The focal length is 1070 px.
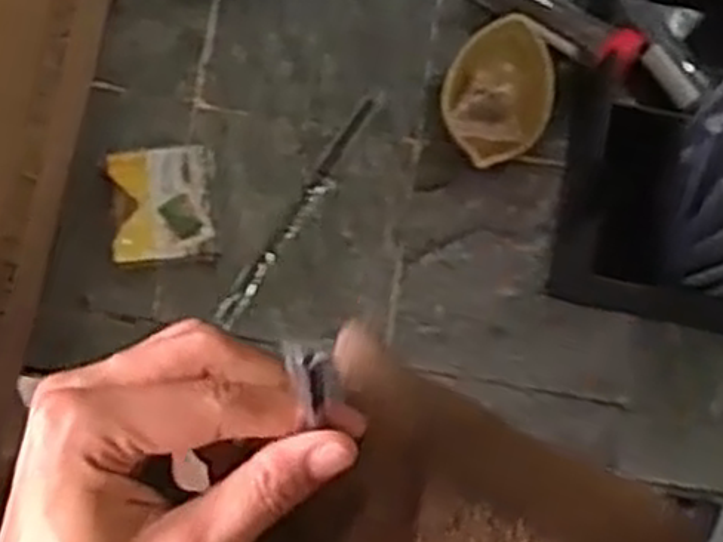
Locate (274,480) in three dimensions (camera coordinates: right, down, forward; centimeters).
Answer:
(-2.7, 6.3, 32.3)

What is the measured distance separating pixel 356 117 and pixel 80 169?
0.186 meters

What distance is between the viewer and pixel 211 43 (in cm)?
72.1

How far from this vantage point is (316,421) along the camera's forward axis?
1.081 feet

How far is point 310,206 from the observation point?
702 mm

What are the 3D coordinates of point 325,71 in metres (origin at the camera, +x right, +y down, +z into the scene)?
(-0.025, -0.134, 0.717)

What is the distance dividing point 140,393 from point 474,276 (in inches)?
16.37

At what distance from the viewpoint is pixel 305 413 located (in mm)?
329

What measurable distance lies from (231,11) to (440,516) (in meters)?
0.470

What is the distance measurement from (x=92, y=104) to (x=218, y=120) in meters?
0.085

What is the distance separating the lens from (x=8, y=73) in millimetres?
492

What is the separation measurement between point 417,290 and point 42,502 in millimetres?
416

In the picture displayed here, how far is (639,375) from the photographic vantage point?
2.339ft

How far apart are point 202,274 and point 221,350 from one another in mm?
361

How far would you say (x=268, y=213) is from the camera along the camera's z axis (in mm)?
700

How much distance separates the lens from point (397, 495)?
34.9 cm

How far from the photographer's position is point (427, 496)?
0.351 metres

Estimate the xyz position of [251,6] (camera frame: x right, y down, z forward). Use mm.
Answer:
(-76, -182, 728)
